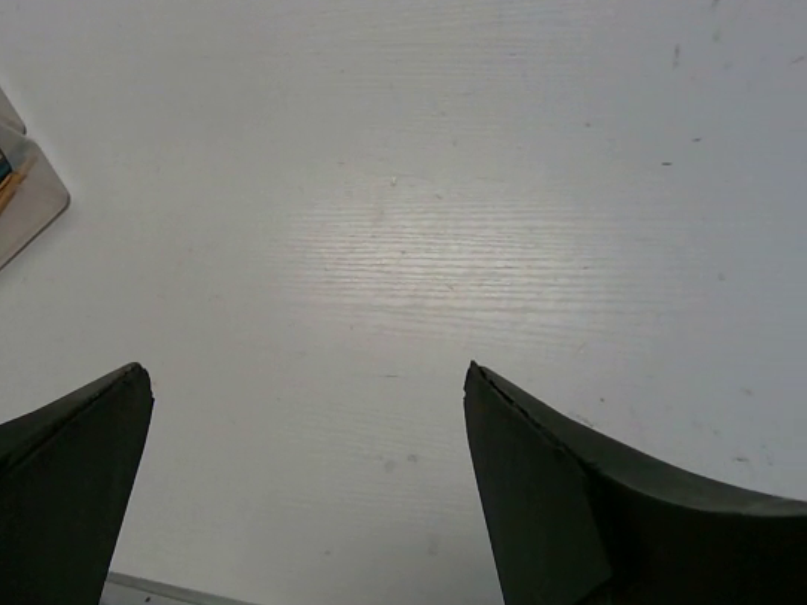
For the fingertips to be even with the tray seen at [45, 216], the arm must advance 267 mm.
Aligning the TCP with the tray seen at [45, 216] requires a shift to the left.
